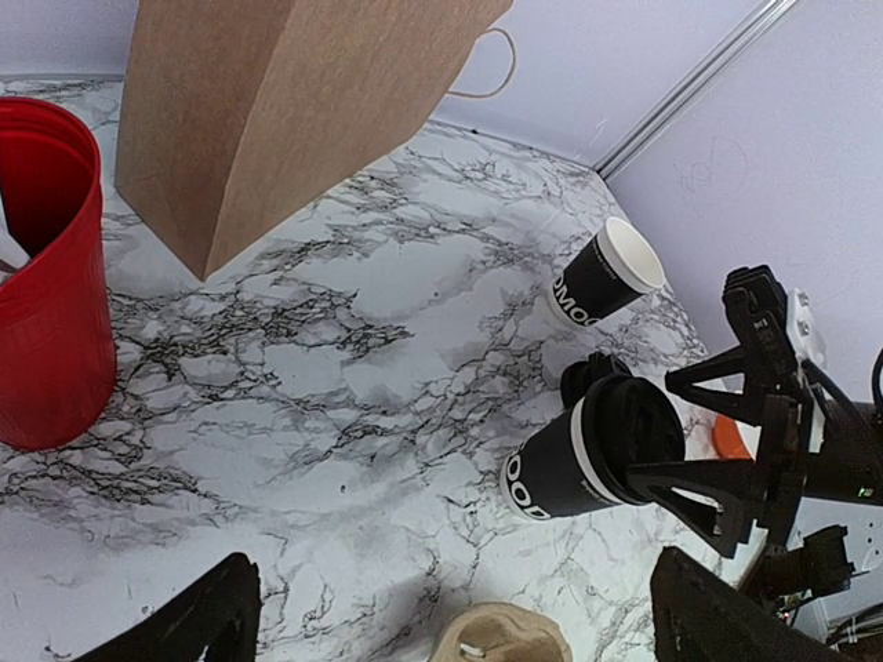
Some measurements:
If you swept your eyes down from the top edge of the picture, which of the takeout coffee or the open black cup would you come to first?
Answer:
The open black cup
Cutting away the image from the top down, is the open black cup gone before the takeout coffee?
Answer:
Yes
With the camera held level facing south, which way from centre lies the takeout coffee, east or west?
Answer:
West
